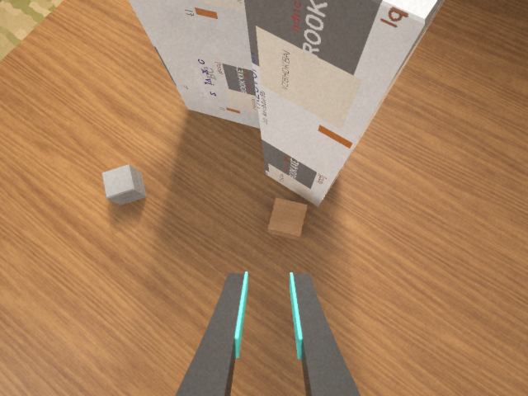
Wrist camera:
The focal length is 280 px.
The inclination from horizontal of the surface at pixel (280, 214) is 0 deg.
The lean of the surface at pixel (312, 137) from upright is 0 deg.
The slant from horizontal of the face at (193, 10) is 90 deg.
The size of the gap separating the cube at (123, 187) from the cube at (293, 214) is 14.1 cm.
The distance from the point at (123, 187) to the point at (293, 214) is 17.4 cm.
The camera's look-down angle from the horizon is 75 deg.
